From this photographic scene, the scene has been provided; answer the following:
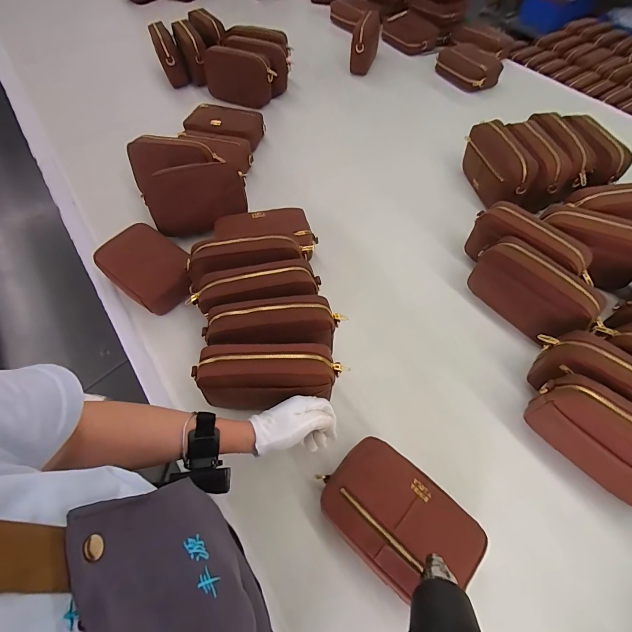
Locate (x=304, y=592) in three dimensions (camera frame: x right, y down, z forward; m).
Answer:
(-0.015, 0.344, 0.431)

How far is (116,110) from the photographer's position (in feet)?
4.337

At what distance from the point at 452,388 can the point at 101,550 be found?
1.721 feet

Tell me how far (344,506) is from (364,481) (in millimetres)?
39

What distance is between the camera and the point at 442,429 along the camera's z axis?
554 millimetres

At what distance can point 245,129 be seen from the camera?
0.836m

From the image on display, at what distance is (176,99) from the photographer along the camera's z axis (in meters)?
1.068

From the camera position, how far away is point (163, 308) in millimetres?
633

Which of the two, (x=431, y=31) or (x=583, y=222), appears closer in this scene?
(x=583, y=222)

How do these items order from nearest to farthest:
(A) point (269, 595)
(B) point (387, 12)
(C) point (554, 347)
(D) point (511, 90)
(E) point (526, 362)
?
(A) point (269, 595) → (C) point (554, 347) → (E) point (526, 362) → (D) point (511, 90) → (B) point (387, 12)

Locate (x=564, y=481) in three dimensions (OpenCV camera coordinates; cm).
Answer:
(35.5, 23.6, 49.5)

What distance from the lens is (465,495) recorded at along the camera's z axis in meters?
0.510

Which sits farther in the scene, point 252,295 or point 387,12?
point 387,12

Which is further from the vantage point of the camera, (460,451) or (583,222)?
(583,222)

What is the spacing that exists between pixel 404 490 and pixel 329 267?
429 mm

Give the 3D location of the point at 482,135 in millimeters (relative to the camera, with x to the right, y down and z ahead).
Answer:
(363, -395, 750)

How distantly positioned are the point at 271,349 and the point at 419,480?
0.847 ft

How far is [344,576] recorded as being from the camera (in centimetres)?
43.5

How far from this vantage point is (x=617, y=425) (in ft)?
1.386

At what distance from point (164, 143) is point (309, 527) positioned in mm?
765

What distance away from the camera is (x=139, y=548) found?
200 mm

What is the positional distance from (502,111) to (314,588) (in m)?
1.281

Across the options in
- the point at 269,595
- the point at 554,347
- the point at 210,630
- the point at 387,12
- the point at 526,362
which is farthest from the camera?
the point at 387,12
